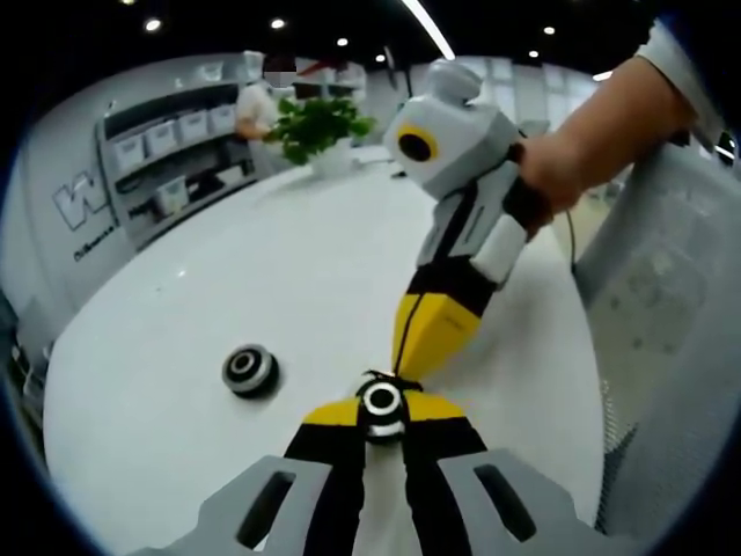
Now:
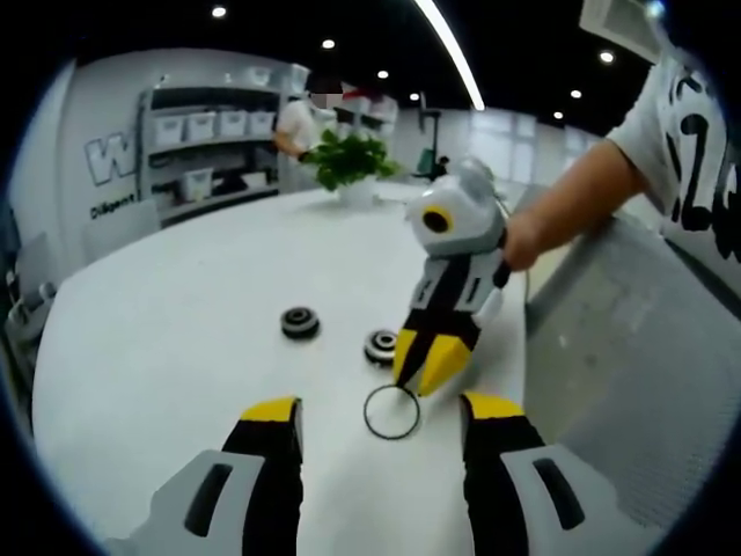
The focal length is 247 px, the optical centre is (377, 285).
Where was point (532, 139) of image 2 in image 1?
[510, 81]
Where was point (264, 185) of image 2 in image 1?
[241, 178]
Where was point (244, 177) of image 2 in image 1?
[220, 175]
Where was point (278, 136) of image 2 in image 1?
[239, 123]
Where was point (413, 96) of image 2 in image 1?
[379, 58]
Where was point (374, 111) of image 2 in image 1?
[341, 80]
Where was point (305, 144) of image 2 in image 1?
[267, 124]
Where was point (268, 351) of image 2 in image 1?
[219, 419]
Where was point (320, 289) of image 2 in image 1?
[285, 297]
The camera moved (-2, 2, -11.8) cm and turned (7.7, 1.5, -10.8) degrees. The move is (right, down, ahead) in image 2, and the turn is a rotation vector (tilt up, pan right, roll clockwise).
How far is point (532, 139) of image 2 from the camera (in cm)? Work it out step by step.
Match in image 1: (510, 81)
Lens distortion: too large to triangulate
Depth ≈ 372.5 cm
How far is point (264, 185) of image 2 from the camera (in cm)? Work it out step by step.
Match in image 1: (241, 178)
Lens distortion: too large to triangulate
Depth ≈ 231.4 cm
